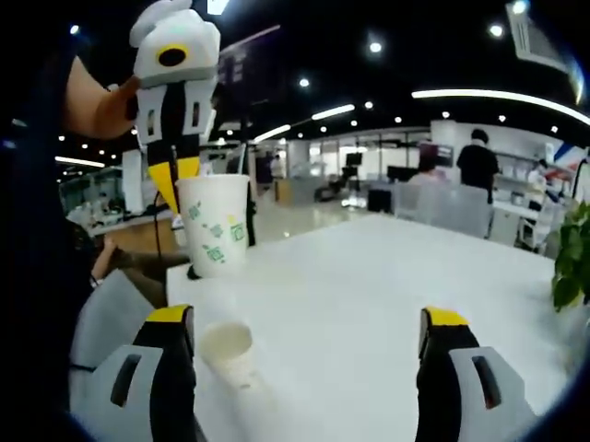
Let me know whether the white table at [369, 277] is farther from the camera than 0.2 metres.
yes
Estimate depth: pixel [299, 205]. (Unit: m)
5.59
Depth of pixel [303, 147] from the viewer (m)?
5.79
camera to pixel [243, 137] longer than camera to pixel [246, 308]?
yes
Which object lies further away from the lens, pixel [315, 140] or pixel [418, 251]?
pixel [315, 140]
